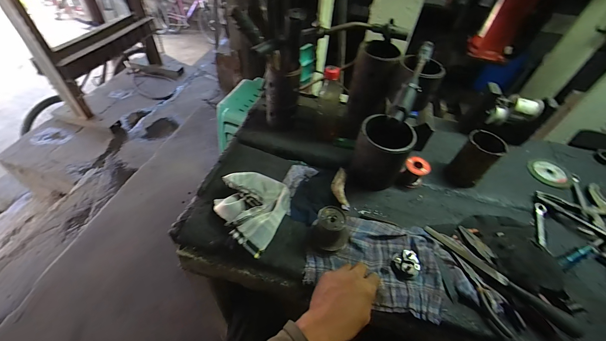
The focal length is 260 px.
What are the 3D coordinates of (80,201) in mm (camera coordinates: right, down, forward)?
(-1564, 214, 1851)

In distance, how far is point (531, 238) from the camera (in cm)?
53.8

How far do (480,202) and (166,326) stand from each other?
1243 mm

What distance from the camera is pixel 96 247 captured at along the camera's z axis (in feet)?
4.601

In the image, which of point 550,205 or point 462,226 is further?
point 550,205

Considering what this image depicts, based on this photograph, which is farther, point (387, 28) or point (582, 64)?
point (582, 64)

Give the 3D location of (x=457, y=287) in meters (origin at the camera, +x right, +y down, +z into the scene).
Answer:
(0.270, 0.204, 0.462)

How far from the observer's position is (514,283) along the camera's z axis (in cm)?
45.1

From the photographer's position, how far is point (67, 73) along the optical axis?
2.009 metres

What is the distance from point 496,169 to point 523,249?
228 mm

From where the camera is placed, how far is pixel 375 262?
1.610ft

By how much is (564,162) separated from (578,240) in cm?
29.1

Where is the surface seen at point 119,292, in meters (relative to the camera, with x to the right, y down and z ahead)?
(-0.813, 0.540, 1.165)

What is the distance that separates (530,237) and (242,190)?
1.941 feet

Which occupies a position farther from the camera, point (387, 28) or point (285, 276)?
point (387, 28)

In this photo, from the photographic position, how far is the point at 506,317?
1.431ft

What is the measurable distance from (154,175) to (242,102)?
819mm

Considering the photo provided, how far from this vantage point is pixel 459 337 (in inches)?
17.48

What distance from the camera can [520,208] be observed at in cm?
60.5

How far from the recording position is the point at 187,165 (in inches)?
66.48

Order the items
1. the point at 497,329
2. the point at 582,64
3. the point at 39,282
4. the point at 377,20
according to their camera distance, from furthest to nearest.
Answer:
the point at 39,282
the point at 582,64
the point at 377,20
the point at 497,329

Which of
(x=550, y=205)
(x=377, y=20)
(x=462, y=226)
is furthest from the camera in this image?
(x=377, y=20)

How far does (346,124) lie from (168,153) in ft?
4.969
